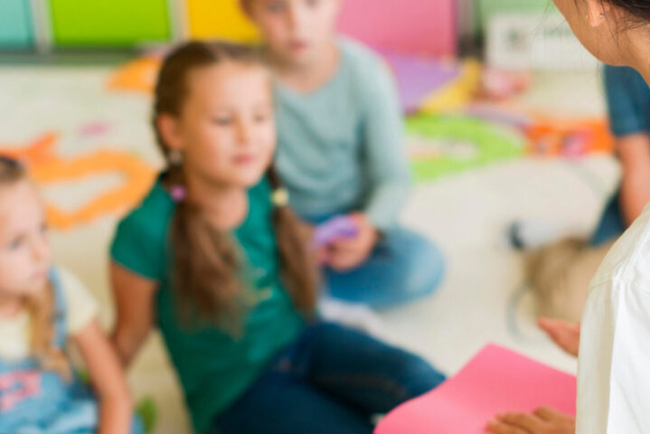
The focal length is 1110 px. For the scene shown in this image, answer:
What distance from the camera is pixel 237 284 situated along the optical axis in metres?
1.43

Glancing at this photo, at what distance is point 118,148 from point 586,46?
1693 mm

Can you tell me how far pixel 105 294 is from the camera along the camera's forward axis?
1.85 m

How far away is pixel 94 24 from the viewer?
3.01 metres

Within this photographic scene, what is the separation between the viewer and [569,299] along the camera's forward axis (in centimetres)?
169

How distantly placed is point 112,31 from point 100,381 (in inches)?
71.2

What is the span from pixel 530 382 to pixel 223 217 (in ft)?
1.75

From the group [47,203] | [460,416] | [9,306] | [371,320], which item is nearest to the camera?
[460,416]

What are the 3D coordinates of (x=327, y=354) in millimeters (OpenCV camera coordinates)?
(4, 182, 1472)

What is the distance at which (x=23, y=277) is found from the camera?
4.17 feet

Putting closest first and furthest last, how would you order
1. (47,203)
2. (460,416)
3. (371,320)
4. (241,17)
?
(460,416)
(371,320)
(47,203)
(241,17)

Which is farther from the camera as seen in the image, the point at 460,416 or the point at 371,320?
the point at 371,320

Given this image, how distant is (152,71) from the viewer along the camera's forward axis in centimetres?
278

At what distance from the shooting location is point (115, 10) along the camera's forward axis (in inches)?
118

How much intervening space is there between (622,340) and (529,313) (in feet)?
3.34

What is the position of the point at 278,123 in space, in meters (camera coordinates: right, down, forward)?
(-0.07, -0.15, 1.77)

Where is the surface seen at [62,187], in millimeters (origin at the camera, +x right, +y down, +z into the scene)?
(-518, -58, 2219)

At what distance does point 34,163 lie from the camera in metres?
2.34

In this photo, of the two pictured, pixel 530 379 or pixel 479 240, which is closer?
pixel 530 379

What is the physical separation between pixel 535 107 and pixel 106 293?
1113 millimetres

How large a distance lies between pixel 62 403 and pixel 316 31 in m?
0.68

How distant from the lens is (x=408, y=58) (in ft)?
8.96

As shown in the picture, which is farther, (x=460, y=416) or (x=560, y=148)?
(x=560, y=148)
